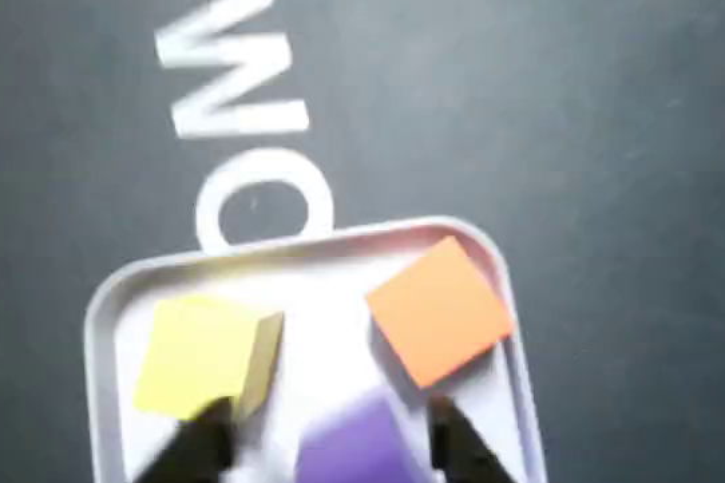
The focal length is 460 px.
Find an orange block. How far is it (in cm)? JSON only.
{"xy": [440, 315], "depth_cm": 11.3}
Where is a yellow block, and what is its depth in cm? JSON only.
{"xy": [214, 347], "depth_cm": 11.4}
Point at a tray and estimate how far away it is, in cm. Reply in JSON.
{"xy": [319, 280], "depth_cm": 14.3}
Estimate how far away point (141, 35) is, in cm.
15.6
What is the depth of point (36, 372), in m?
0.143
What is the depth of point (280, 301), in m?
0.142
